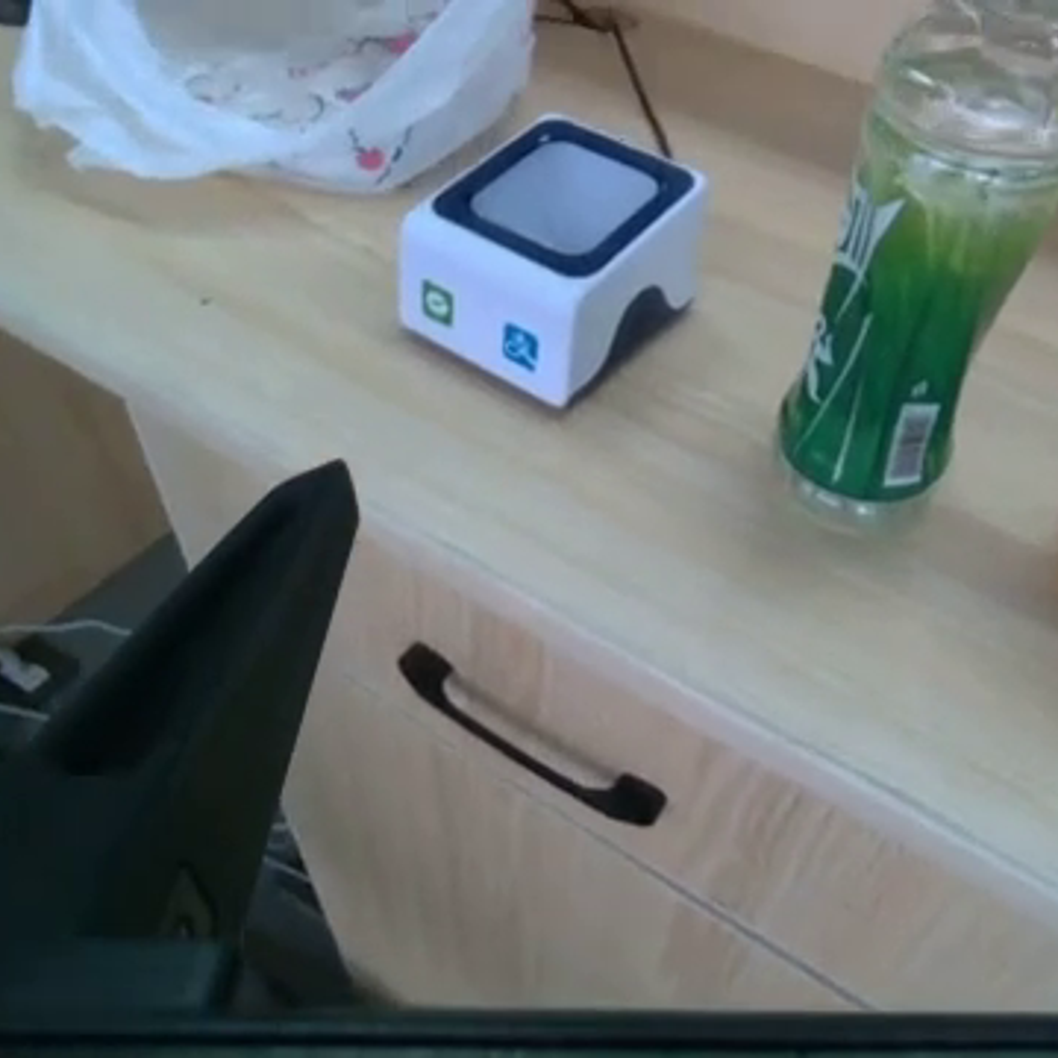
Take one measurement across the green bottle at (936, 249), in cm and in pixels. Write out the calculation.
Real size: about 5.9 cm
Edges: (843, 222), (1021, 274)
Size in pixels = sqrt((1021 - 843)^2 + (274 - 222)^2) = 185 px
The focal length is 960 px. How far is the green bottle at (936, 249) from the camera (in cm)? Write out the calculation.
Distance from the camera = focal length * real size / size in pixels = 960 * 5.9 / 185 = 30.6 cm
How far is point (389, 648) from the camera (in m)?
0.454
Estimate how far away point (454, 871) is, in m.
0.679
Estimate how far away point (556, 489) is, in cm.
41.8
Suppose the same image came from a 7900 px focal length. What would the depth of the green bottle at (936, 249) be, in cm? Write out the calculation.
Distance from the camera = focal length * real size / size in pixels = 7900 * 5.9 / 185 = 251.9 cm
